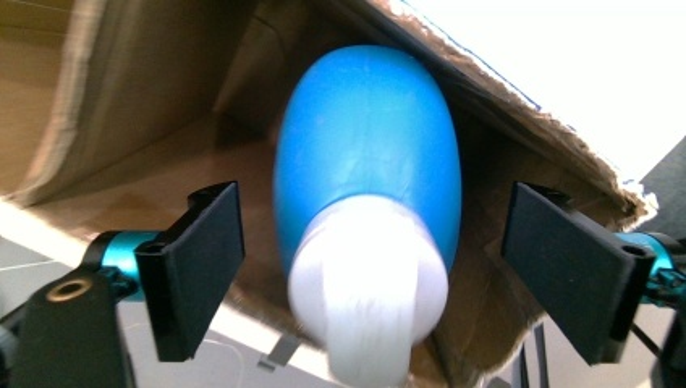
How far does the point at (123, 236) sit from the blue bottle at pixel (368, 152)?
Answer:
0.055 m
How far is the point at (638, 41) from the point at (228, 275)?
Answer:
0.292 m
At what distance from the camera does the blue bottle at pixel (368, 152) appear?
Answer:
0.071 m
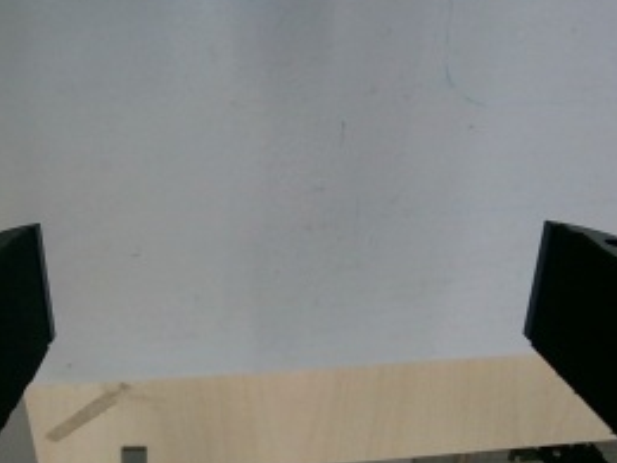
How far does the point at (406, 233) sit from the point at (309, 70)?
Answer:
0.132 m
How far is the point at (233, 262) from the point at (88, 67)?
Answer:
0.156 m
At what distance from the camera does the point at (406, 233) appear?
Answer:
0.370 m
